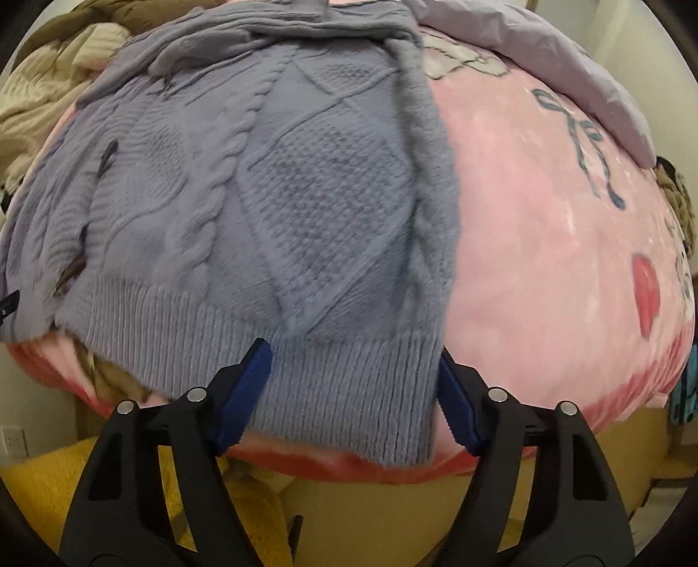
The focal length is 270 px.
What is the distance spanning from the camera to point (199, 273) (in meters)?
0.108

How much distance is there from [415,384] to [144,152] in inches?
8.38

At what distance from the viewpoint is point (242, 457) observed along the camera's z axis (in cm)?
10.4

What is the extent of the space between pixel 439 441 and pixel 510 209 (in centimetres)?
13.0

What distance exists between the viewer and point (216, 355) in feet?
0.335

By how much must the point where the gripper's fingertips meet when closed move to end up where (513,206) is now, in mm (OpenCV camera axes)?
(98, -78, 6)

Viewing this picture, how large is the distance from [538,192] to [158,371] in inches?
9.70

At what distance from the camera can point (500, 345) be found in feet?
0.345

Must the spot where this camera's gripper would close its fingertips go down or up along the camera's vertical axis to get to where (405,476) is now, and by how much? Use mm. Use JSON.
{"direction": "down", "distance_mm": 57}

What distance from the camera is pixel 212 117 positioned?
0.474ft

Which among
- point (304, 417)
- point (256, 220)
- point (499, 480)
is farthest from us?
point (256, 220)

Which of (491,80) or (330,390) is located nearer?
(330,390)

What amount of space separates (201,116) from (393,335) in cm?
18.9

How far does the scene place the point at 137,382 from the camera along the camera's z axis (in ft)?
0.317

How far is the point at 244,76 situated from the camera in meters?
0.166

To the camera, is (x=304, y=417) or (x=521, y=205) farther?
(x=521, y=205)

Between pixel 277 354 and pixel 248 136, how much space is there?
0.409 feet

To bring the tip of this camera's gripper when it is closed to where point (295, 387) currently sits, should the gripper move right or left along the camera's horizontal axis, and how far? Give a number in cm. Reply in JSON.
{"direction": "left", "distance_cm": 2.2}

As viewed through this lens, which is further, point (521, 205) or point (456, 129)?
point (456, 129)

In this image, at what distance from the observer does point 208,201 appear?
4.74 inches

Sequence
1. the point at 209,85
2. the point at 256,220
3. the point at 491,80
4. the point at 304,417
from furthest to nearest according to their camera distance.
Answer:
1. the point at 491,80
2. the point at 209,85
3. the point at 256,220
4. the point at 304,417

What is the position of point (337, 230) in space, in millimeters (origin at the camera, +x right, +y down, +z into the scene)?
(-5, -20, 118)

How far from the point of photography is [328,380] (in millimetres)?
99

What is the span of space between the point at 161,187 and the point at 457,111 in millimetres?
222

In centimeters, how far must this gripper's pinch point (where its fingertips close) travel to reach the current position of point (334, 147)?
10.8

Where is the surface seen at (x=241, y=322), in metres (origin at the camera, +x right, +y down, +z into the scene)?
(-0.045, 0.020, 0.107)

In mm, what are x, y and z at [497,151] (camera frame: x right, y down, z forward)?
(108, -90, 157)
